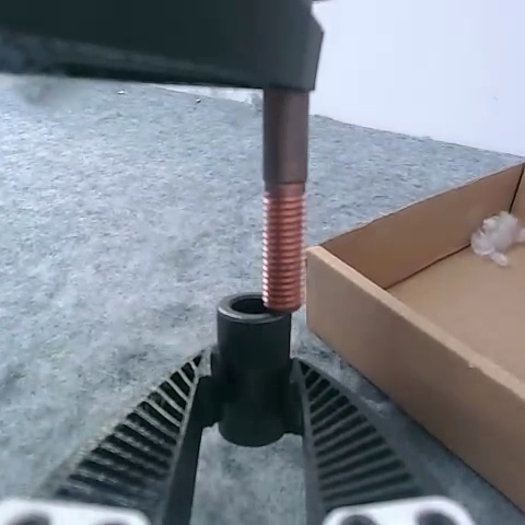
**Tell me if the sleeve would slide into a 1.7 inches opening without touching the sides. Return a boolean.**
True

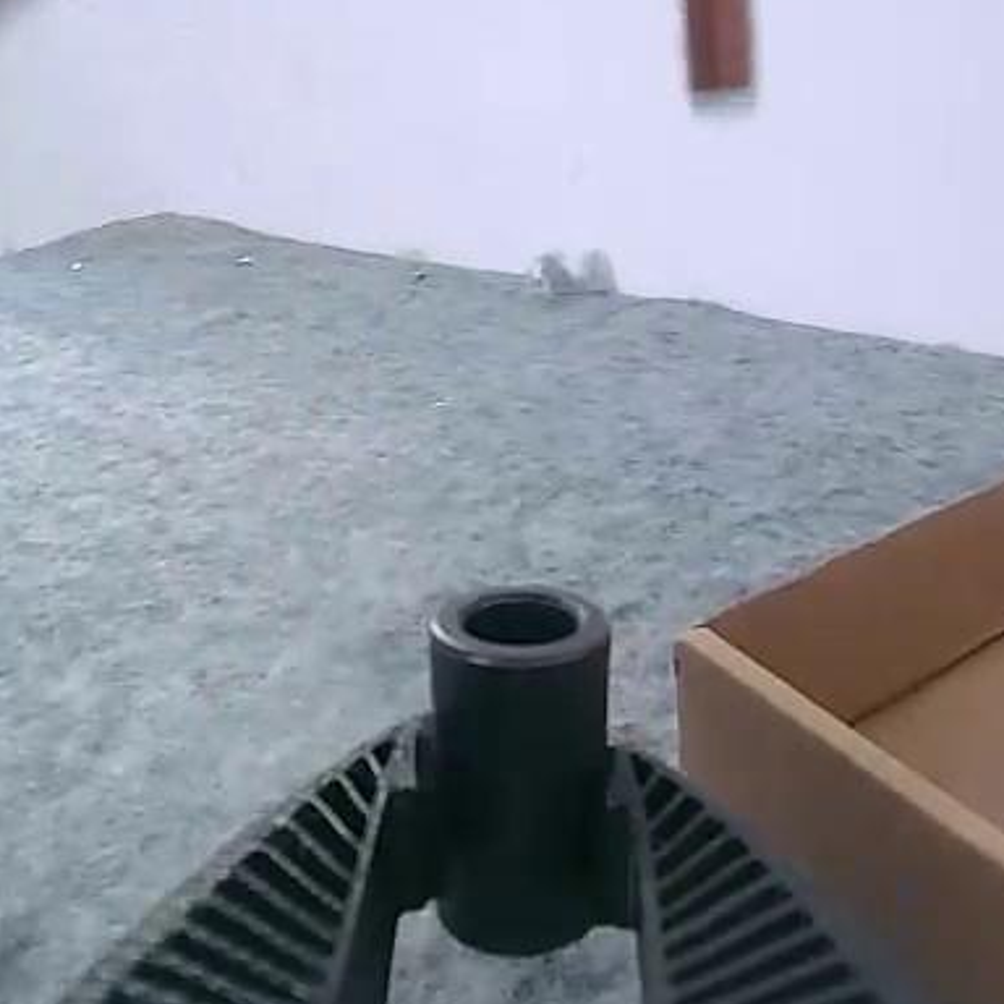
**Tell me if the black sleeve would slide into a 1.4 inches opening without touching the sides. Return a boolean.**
True

